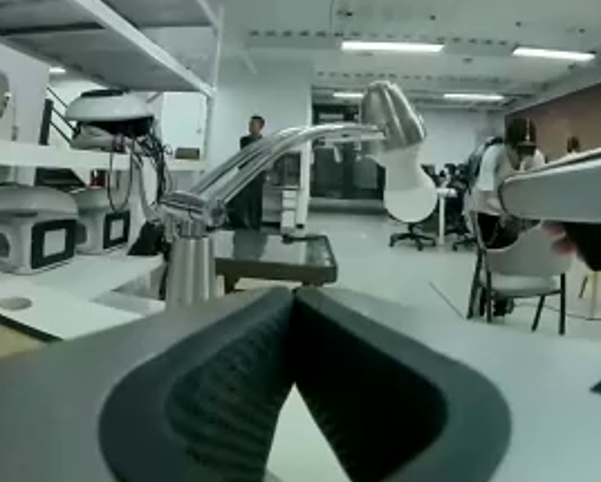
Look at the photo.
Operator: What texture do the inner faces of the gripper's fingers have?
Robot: They are covered in fine ridges or bumps.
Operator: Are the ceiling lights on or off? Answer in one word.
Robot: On
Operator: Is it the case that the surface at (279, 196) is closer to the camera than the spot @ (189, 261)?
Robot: No
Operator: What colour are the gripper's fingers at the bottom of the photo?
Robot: Black or dark grey
